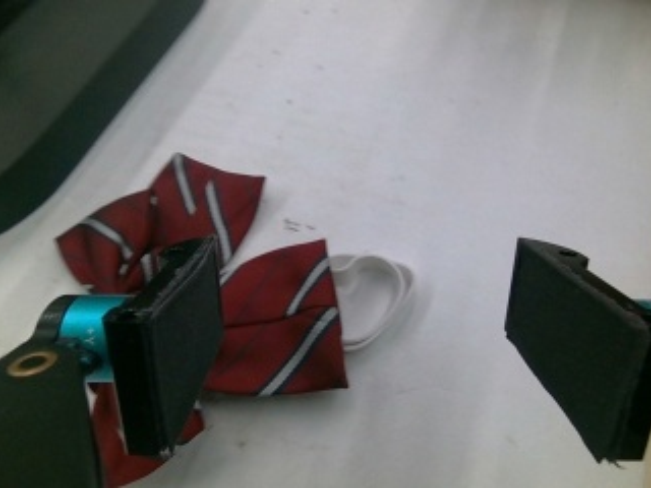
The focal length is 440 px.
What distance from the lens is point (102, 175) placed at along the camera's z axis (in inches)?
9.66

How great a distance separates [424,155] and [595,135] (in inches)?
3.44

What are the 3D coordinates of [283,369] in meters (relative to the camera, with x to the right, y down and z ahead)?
(-0.016, 0.048, 0.171)

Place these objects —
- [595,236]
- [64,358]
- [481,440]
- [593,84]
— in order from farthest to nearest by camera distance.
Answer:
[593,84] → [595,236] → [481,440] → [64,358]

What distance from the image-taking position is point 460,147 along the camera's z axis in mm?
230

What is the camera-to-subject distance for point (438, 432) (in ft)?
0.555

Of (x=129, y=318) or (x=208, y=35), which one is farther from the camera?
(x=208, y=35)

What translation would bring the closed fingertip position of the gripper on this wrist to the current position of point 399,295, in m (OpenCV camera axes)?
(0.023, 0.015, 0.075)

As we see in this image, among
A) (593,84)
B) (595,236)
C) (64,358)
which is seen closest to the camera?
(64,358)

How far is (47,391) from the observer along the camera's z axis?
0.059m

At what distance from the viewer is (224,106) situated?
0.260 meters

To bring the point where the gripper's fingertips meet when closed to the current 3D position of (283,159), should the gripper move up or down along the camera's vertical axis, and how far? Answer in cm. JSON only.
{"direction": "up", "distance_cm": 5.3}

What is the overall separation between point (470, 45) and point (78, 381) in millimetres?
274

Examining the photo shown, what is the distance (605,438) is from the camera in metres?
0.073

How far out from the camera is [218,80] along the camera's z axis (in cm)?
27.2

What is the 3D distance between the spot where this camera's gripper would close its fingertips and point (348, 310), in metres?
0.085

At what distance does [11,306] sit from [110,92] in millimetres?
129

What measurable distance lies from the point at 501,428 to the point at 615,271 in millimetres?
86

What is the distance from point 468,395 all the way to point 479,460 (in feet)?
0.076

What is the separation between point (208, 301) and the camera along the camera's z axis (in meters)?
0.093

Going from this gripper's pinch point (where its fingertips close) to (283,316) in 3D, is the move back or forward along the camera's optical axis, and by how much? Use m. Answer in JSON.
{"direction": "forward", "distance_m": 0.065}

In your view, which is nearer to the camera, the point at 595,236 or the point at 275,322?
the point at 275,322

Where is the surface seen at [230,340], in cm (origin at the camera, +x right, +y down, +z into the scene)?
(-3.8, 3.9, 17.9)

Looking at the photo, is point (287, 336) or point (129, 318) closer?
point (129, 318)

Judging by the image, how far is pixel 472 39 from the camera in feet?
0.874

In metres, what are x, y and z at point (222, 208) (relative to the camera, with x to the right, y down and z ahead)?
(-0.051, -0.018, 0.220)

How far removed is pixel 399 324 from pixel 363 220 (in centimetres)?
5.4
